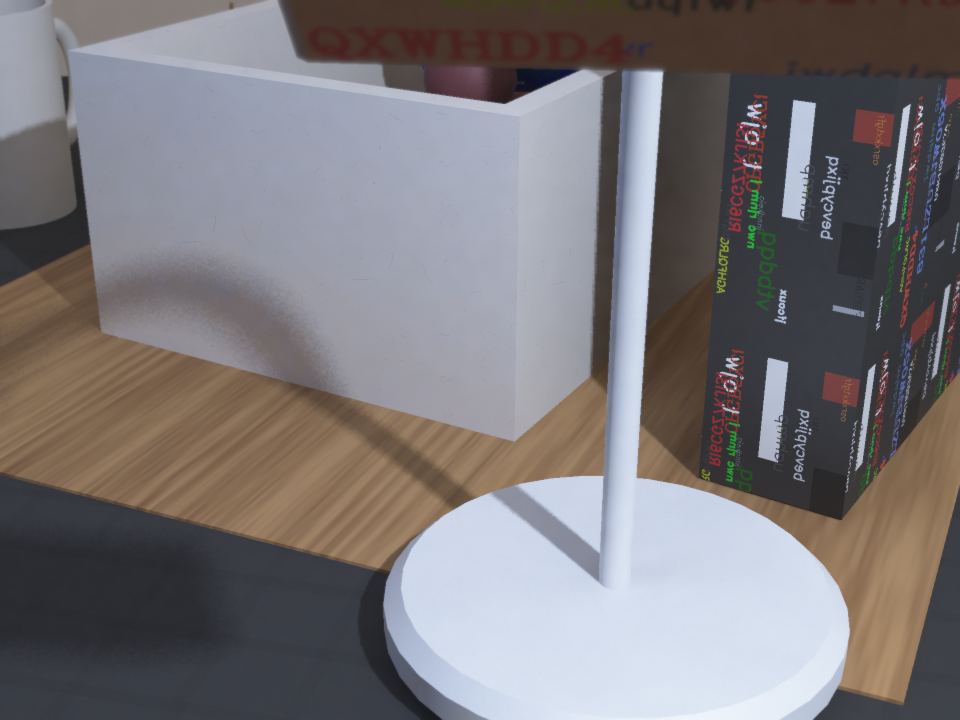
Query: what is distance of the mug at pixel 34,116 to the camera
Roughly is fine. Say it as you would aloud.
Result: seven hundred four millimetres
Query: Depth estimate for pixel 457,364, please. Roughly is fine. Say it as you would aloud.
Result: five hundred four millimetres
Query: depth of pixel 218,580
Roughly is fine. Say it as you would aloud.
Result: four hundred twenty-three millimetres
